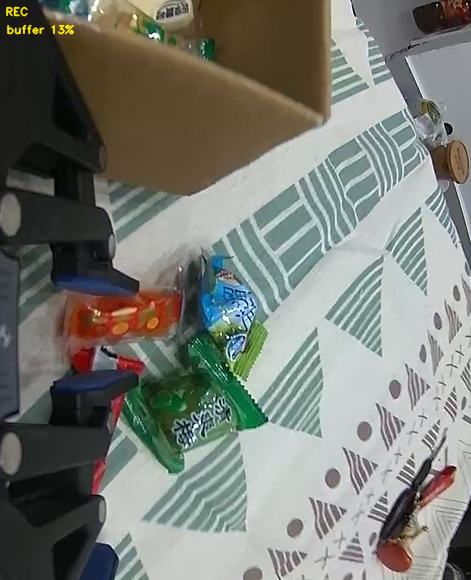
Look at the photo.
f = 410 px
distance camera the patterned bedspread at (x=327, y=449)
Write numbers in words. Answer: twenty-six centimetres
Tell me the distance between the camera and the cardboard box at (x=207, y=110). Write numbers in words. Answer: ten centimetres
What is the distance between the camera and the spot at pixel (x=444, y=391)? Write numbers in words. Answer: thirty-seven centimetres
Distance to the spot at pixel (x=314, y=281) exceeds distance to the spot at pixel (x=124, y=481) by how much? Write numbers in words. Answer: eight centimetres
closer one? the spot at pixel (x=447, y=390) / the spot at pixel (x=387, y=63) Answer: the spot at pixel (x=447, y=390)
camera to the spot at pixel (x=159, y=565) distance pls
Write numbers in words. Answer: eighteen centimetres
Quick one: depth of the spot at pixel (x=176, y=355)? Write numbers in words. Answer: twenty centimetres
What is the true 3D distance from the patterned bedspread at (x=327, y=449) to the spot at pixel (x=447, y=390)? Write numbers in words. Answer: nineteen centimetres
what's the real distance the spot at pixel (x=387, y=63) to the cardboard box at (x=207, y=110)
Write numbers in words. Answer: one hundred thirty-two centimetres
